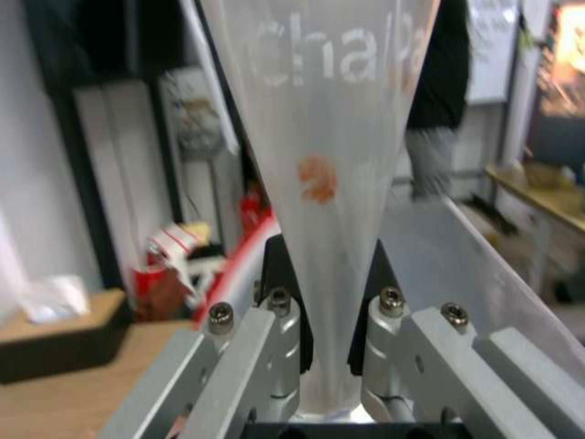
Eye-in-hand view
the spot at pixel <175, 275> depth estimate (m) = 1.04
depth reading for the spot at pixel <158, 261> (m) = 1.08
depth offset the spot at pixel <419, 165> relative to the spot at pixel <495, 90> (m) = -0.98
